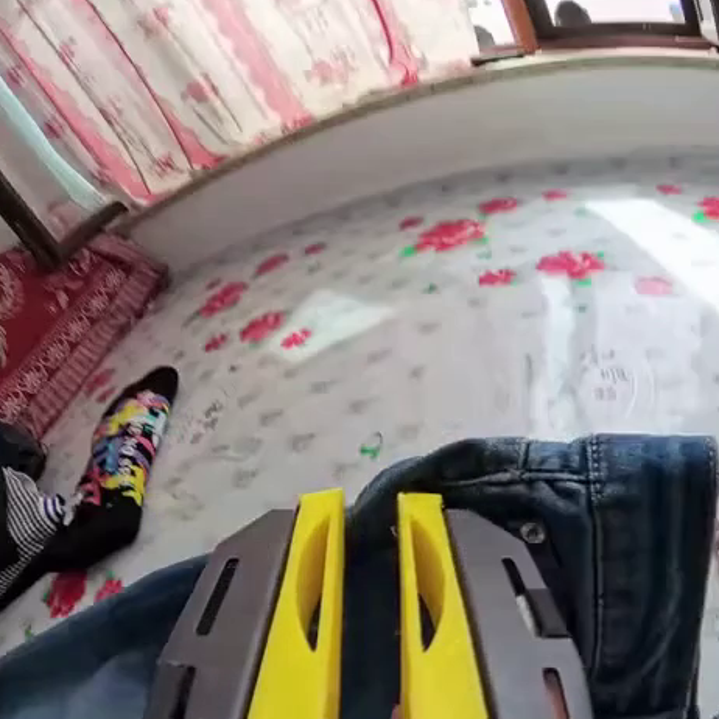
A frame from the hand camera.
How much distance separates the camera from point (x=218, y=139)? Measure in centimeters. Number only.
162.9
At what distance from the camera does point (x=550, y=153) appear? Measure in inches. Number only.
57.1
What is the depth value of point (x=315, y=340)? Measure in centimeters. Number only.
104.8
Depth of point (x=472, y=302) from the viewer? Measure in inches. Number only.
36.8
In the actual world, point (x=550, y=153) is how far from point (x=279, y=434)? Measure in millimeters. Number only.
1358
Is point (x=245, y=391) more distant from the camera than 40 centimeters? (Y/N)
Y.
